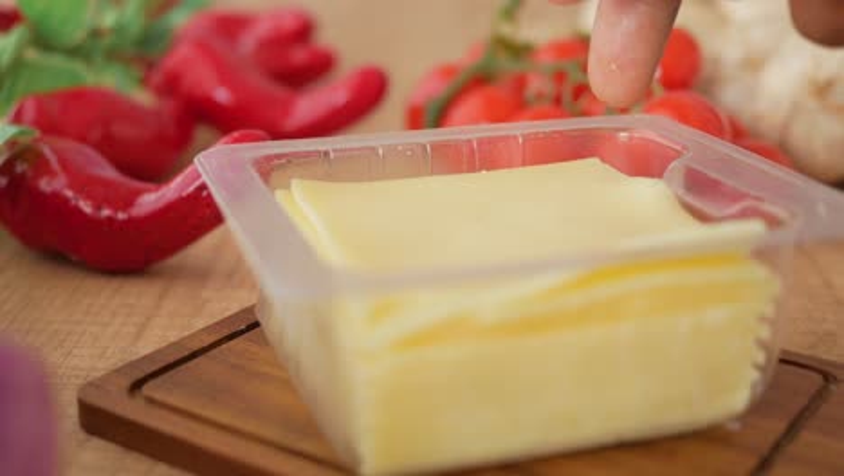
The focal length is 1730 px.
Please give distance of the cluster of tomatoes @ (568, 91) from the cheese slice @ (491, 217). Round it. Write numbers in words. sixteen centimetres
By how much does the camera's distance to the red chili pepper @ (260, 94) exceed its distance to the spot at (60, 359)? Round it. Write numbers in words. seventeen centimetres
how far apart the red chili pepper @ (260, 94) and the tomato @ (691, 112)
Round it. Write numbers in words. seventeen centimetres
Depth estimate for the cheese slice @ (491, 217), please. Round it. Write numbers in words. forty centimetres
